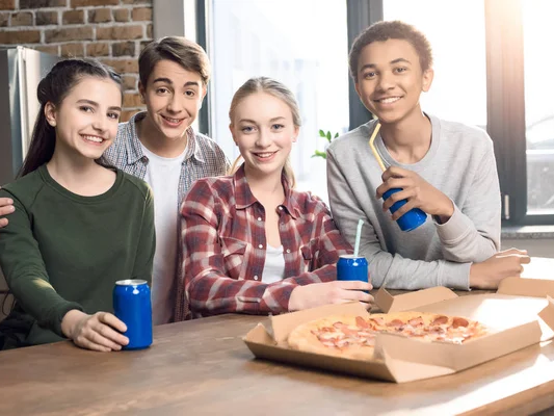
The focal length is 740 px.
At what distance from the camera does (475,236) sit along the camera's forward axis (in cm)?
193

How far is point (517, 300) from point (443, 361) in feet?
1.92

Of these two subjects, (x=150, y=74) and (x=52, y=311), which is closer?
(x=52, y=311)

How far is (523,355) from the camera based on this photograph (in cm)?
126

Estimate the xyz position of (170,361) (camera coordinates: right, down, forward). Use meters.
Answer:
(-0.19, 0.27, 1.29)

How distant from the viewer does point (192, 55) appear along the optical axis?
7.38 feet

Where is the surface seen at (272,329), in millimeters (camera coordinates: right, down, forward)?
(-7, 212, 1290)

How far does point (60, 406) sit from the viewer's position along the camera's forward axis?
3.44 feet

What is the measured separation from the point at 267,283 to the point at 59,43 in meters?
2.57

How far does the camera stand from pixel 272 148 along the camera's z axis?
6.40 ft

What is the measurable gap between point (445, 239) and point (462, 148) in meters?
0.34

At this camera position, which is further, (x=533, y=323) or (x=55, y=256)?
(x=55, y=256)

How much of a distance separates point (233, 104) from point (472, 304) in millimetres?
844

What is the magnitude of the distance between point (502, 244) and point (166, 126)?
6.32 ft

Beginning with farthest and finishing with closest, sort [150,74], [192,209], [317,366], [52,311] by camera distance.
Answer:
[150,74]
[192,209]
[52,311]
[317,366]

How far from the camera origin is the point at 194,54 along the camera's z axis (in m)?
2.25

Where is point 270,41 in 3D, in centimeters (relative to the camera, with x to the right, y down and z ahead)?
(-3, -91, 405)

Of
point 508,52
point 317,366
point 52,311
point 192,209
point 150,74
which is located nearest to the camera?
point 317,366

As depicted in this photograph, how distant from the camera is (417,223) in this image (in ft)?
5.69

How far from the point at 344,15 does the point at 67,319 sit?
2.88 m

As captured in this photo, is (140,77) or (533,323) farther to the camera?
(140,77)

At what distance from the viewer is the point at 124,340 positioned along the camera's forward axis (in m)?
1.36

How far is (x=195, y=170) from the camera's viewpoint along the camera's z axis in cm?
236
